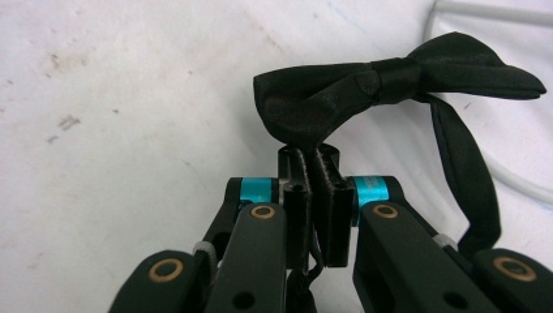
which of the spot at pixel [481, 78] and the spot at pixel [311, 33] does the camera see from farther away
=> the spot at pixel [311, 33]
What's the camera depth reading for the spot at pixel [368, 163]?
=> roughly 13.0 cm
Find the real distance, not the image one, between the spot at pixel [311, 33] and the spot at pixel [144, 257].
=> roughly 13.1 cm
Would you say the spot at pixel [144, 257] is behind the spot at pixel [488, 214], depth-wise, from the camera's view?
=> yes
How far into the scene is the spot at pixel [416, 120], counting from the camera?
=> roughly 13.6 cm
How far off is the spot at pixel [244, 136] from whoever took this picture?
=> roughly 13.0 cm
